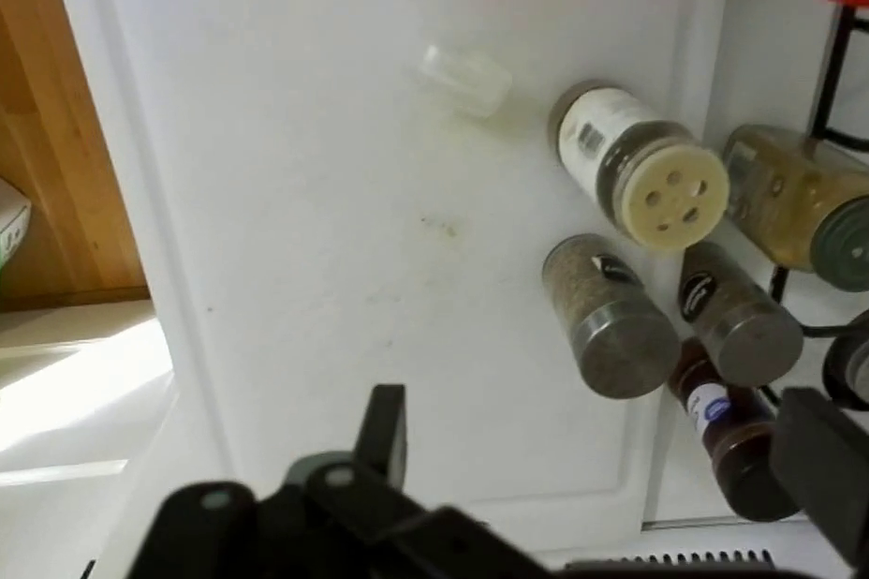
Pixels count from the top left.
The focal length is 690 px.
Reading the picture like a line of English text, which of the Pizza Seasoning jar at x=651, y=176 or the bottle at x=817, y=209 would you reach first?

The Pizza Seasoning jar

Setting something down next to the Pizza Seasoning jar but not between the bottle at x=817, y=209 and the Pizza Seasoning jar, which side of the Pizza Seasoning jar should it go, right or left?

Left

